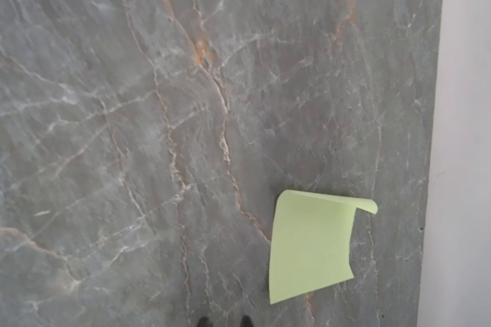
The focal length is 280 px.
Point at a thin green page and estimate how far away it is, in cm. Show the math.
Location: (312, 227)
Opposite edges: (316, 289), (328, 195)
Span in the image = √((328 - 316)² + (289 - 195)²) = 95 px
Actual span ≈ 6.3 cm
Distance = focal length · actual span / span in the image = 280 · 6.3 / 95 = 18.6 cm
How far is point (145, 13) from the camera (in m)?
0.11
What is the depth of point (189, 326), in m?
0.15
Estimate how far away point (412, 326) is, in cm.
28.9
